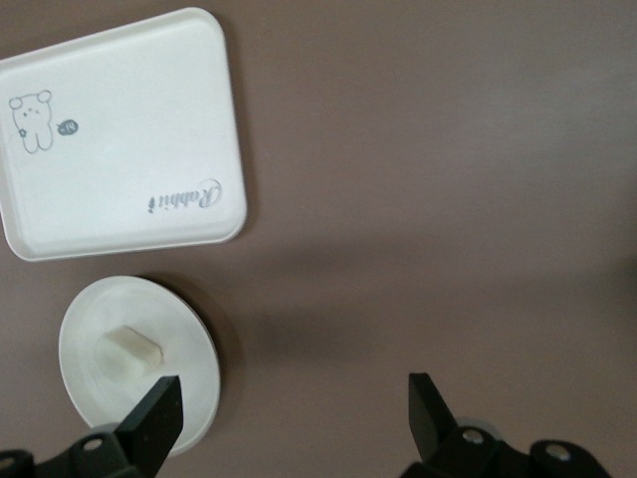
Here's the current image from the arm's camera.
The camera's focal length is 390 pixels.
plate position in the image: <188, 374>
the surface at <234, 384> camera depth (meters): 0.396
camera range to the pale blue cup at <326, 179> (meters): no pale blue cup visible
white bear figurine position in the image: no white bear figurine in view
line length the surface at <475, 113> to the surface at <609, 321> (meters): 0.198
